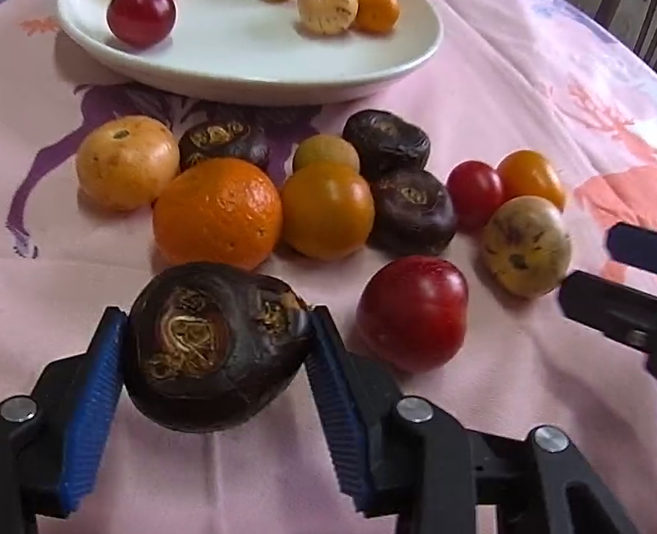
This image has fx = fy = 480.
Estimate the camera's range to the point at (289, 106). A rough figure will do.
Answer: Estimated at 25 cm.
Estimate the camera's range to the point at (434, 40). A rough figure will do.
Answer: Estimated at 26 cm.
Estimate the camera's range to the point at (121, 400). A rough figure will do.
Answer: Estimated at 14 cm.
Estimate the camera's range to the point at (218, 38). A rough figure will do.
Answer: Estimated at 27 cm.
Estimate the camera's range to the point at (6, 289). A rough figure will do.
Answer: Estimated at 15 cm.
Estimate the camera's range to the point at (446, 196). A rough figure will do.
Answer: Estimated at 20 cm.
